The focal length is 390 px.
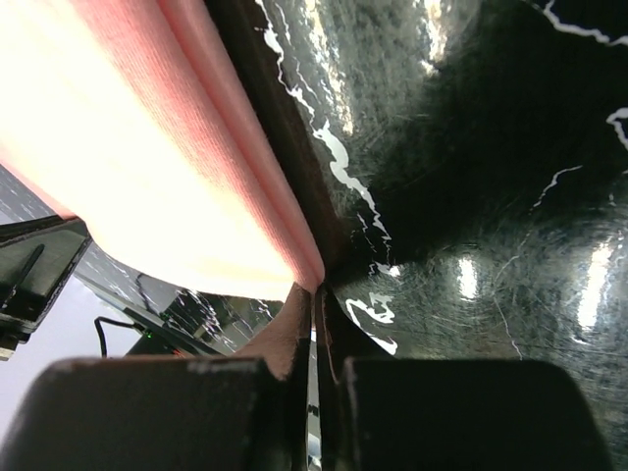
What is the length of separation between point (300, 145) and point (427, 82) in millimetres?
39

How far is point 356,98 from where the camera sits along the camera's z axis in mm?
78

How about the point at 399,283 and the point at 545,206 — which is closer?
the point at 545,206

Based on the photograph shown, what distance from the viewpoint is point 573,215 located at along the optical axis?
0.071 meters

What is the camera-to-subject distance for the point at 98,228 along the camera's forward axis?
225mm

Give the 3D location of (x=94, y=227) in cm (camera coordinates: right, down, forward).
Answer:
(-13.5, -0.8, 23.0)

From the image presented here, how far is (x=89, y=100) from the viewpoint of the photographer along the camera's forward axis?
0.380 feet

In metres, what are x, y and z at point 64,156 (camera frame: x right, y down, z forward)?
(-0.111, -0.037, 0.167)

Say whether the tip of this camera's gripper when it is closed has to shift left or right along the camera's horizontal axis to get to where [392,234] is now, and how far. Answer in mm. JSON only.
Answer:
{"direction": "right", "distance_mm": 22}

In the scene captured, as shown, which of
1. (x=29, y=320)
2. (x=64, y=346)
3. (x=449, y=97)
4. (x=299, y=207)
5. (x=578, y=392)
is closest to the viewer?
(x=578, y=392)

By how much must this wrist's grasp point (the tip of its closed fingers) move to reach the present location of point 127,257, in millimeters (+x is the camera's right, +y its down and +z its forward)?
(-112, -9, 79)

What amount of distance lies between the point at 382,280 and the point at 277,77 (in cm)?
7.1

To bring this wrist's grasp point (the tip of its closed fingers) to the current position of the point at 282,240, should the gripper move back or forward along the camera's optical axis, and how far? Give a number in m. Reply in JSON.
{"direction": "back", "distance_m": 0.033}

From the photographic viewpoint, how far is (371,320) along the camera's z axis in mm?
154

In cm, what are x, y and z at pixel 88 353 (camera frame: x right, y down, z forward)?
(-50.4, 25.1, 83.7)

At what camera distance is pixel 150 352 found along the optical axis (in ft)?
1.897

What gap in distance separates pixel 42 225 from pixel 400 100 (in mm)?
270

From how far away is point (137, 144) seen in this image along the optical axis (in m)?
0.119

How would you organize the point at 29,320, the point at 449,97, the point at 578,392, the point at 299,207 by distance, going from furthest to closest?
the point at 29,320 → the point at 299,207 → the point at 449,97 → the point at 578,392

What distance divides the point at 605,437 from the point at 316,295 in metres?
0.103

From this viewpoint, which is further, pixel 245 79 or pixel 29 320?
pixel 29 320

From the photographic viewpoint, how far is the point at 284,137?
0.100 metres

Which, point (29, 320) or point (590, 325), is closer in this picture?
point (590, 325)

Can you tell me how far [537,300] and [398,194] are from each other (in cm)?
4.3

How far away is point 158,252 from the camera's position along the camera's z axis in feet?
0.630

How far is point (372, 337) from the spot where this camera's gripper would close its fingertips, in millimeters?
37

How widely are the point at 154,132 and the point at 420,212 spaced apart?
0.243ft
